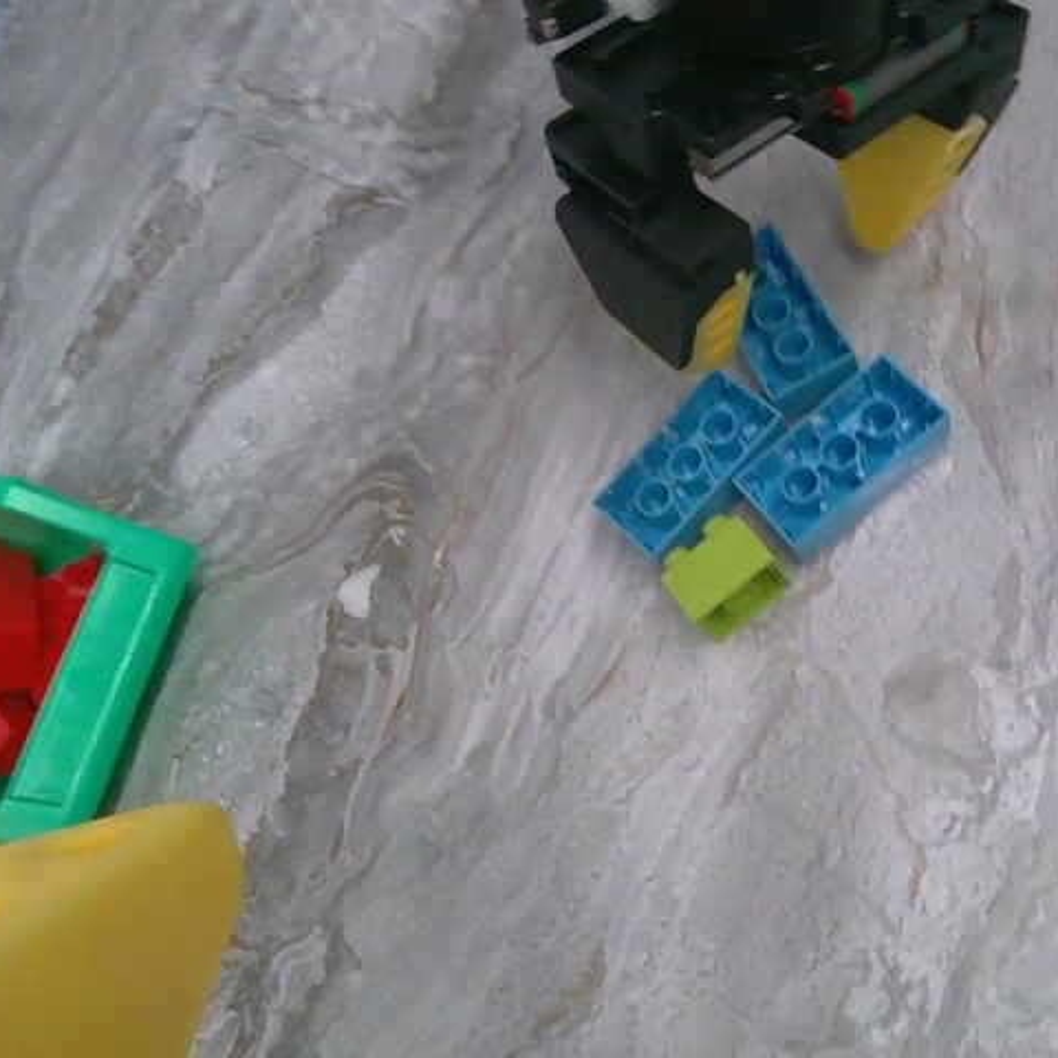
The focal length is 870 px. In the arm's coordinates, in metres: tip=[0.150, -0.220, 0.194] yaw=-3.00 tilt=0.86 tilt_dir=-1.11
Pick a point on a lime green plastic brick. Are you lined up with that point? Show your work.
Lime green plastic brick: pixel (724, 578)
Spot straight below the gripper: (879, 853)
Offset right in the picture ≈ -0.035 m
Offset up in the picture ≈ 0.079 m
Picture right, in the arm's axes = (cos(yaw), sin(yaw)) = (cos(-3.00), sin(-3.00)) = (-0.990, -0.141)
Picture up, in the arm's axes = (-sin(yaw), cos(yaw)) = (0.141, -0.990)
Move = offset right · picture right + offset up · picture up = -0.035 · (-0.990, -0.141) + 0.079 · (0.141, -0.990) = (0.046, -0.073) m
New position = tip + move = (0.150, -0.220) + (0.046, -0.073) = (0.196, -0.293) m
Distance to move = √(0.046² + (-0.073)²) = 0.086 m
Lined up (within 0.02 m)? 0.086 ≥ 0.02, so no
